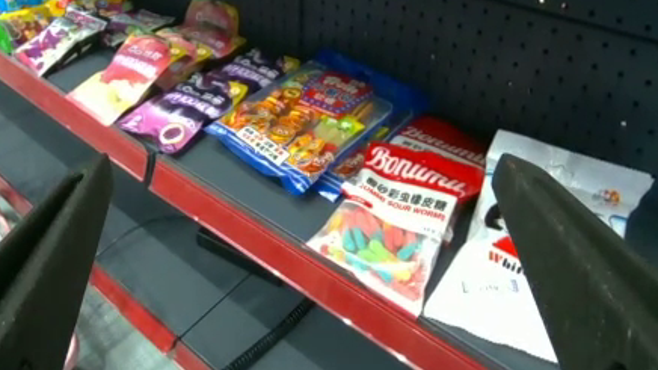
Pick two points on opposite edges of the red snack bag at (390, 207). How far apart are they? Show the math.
Real size ≈ 11.1 cm
Edge pixels: (348, 181), (442, 239)
Size in pixels = √((442 - 348)² + (239 - 181)²) = 110 px
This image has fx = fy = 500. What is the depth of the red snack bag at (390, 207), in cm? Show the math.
Distance = focal length · real size / size in pixels = 500 · 11.1 / 110 = 50.5 cm
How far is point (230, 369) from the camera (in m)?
0.811
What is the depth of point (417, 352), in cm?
43.9
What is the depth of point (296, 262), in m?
0.496
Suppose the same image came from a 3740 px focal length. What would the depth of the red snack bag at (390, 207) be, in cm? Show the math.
Distance = focal length · real size / size in pixels = 3740 · 11.1 / 110 = 377.4 cm
